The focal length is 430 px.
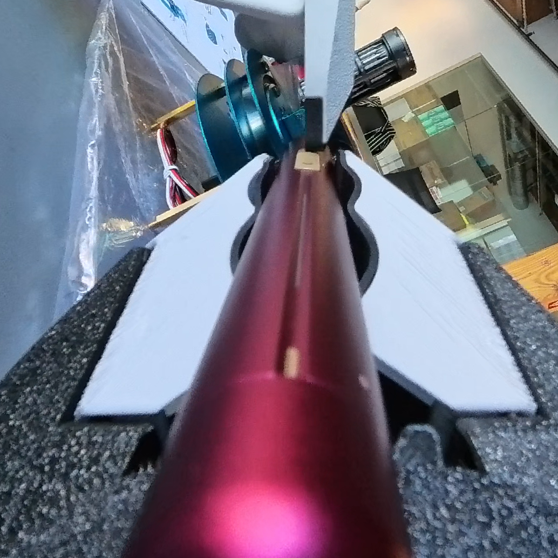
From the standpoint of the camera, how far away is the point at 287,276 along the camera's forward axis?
72 millimetres

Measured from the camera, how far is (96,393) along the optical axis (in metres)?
0.072

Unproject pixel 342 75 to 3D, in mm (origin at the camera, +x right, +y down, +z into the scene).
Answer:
(20, -65, 126)

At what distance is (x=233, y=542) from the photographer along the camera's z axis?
1.70 inches

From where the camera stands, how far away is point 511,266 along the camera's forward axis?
252.1 cm

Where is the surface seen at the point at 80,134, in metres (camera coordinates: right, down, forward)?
(-0.086, -0.065, 0.187)

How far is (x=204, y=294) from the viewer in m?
0.085

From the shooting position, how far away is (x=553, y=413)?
64 millimetres

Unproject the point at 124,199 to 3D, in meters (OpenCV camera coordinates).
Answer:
(-0.069, -0.039, 0.199)

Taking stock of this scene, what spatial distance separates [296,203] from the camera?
9.5 centimetres

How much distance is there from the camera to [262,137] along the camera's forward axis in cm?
17.6

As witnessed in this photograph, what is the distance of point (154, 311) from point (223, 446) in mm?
40

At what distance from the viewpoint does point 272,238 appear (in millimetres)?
82
